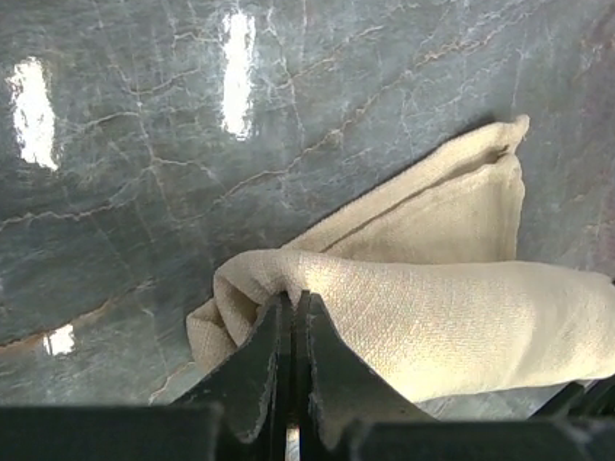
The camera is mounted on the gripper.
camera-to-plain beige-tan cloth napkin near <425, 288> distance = 0.19 m
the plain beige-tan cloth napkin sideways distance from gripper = right: 0.04 m
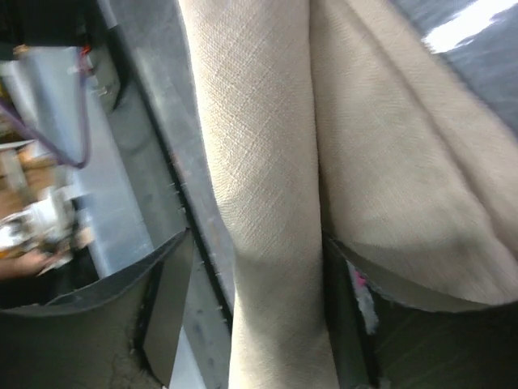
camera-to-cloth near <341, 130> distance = 0.13 m
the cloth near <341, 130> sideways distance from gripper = right: 0.04 m
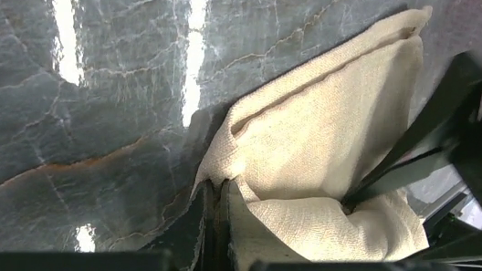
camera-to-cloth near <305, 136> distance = 0.19 m
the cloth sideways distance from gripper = right: 0.04 m
